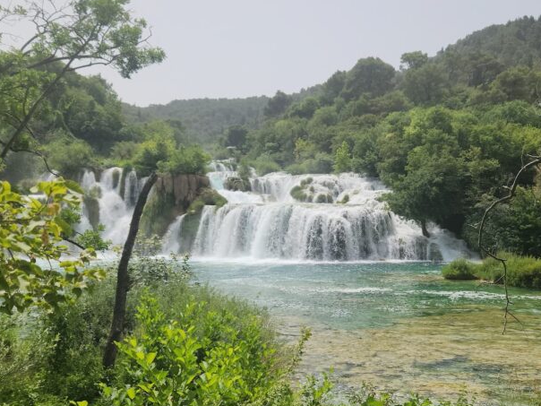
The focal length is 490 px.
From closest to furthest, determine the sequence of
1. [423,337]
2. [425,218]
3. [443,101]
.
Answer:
[423,337] → [425,218] → [443,101]

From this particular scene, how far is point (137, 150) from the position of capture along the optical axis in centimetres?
4934

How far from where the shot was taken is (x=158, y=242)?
11.1 m

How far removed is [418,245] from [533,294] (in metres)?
13.1

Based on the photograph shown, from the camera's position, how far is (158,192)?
38125 mm

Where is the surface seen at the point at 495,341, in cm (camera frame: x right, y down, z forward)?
(535, 328, 1102)

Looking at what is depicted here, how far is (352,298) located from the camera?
17.5 meters

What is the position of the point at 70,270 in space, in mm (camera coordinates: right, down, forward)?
(-1026, 352, 2680)

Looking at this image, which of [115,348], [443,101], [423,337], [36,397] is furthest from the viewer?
[443,101]

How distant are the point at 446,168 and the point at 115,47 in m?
24.1

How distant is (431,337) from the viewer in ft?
38.0

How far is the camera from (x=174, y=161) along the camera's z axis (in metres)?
36.8

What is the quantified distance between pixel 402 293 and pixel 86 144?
40.7m

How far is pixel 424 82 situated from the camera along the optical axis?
74.0 m

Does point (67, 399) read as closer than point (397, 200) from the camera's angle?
Yes

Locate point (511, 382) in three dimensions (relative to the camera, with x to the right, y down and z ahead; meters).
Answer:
(4.21, 3.12, 8.04)

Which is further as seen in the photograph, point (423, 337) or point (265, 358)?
point (423, 337)

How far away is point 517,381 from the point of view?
8.08 m

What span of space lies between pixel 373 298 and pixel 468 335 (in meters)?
6.06

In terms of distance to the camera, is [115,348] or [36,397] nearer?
[36,397]

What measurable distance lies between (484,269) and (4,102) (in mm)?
19970

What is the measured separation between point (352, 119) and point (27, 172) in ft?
141

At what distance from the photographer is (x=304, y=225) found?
101ft
